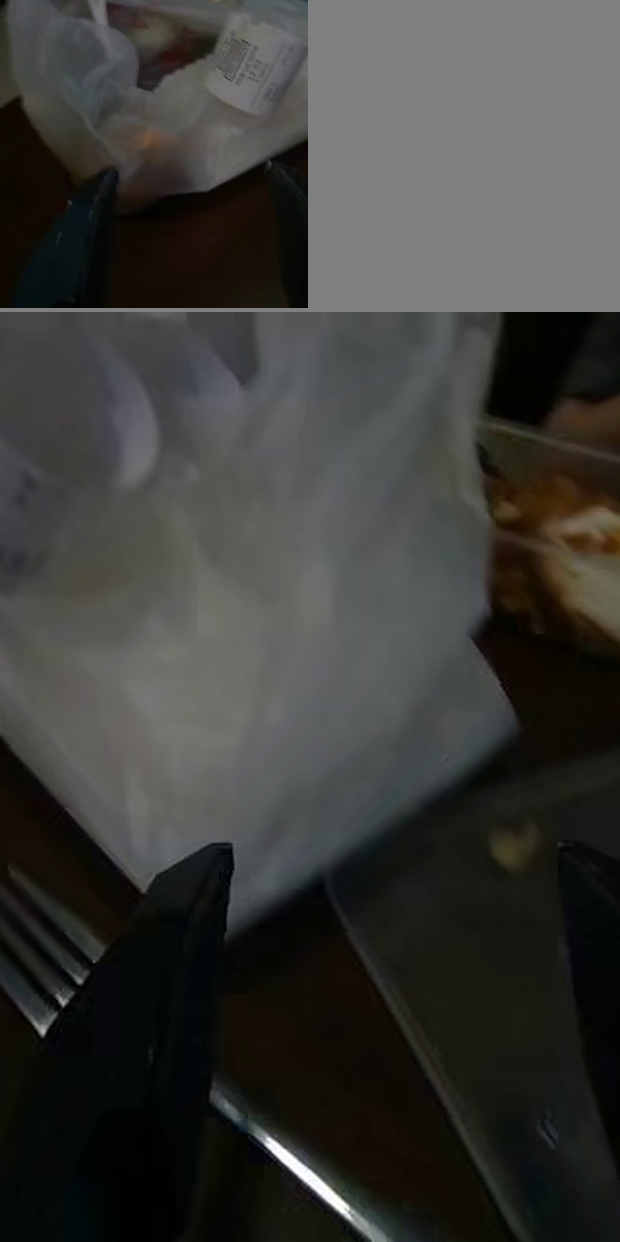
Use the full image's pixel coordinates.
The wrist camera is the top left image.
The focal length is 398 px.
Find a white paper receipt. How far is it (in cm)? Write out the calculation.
Position in the image: (249, 71)
Opposite edges: (232, 107), (273, 26)
Apparent size = sqrt((273 - 232)^2 + (107 - 26)^2) = 91 px
Physical size: about 5.6 cm
Depth = focal length * physical size / apparent size = 398 * 5.6 / 91 = 24.5 cm
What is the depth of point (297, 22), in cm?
29.2
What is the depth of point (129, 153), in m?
0.265
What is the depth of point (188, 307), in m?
0.261
